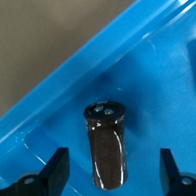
What's the offset between my fingertips and the dark cylindrical capacitor located at 107,143, per axis of my own frame?
=> 0.2 inches to the left, 0.8 inches up and 0.3 inches back, gripper frame.
